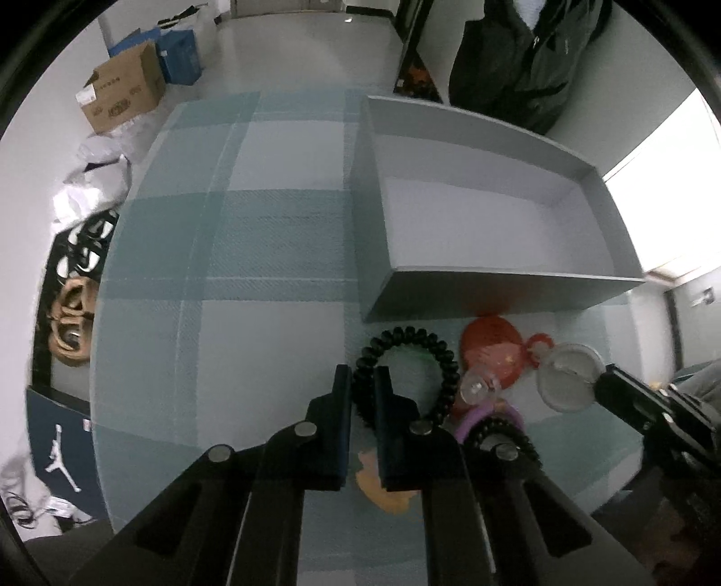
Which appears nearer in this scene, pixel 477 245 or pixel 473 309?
pixel 473 309

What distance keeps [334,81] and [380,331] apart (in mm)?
1135

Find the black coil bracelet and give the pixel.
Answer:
[406,374]

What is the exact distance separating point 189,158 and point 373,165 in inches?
5.82

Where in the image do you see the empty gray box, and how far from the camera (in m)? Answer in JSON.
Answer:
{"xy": [496, 217], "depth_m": 0.171}

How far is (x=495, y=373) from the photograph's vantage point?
5.25 inches

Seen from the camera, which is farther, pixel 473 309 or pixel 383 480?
pixel 473 309

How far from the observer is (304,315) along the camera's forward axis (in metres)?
0.135

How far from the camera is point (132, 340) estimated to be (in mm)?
113

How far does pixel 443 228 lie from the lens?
0.524 ft

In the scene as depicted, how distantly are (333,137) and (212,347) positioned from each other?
16.1cm

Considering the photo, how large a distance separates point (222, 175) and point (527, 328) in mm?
218

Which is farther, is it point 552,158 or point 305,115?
point 305,115

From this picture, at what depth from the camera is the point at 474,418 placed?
0.117 meters

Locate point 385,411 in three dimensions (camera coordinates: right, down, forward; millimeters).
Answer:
(8, 35, 88)

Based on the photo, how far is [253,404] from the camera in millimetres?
119

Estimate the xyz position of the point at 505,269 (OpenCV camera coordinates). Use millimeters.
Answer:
(50, -13, 86)

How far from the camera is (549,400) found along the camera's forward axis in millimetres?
123

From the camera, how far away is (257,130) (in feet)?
0.545
